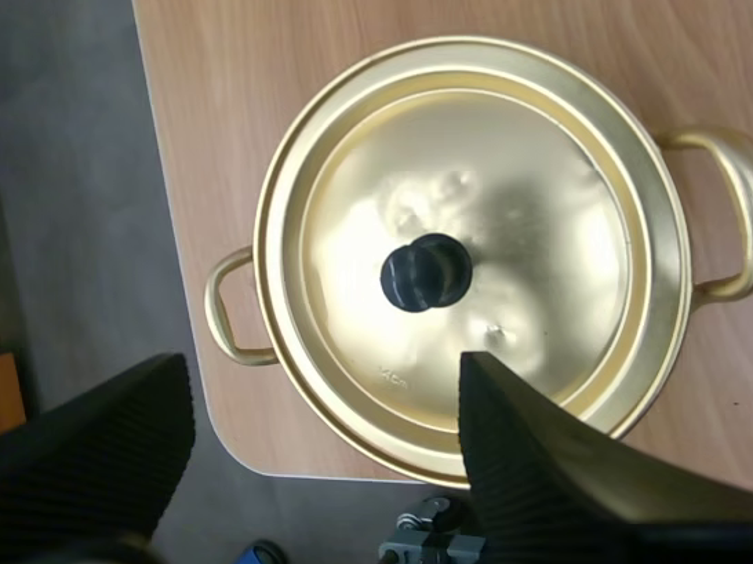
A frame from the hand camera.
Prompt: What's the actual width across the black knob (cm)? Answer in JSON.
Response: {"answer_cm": 3.2}

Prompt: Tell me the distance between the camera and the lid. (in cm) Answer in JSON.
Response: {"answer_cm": 20.1}

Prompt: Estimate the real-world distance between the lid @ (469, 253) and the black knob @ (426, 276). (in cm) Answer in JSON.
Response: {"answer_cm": 3.0}

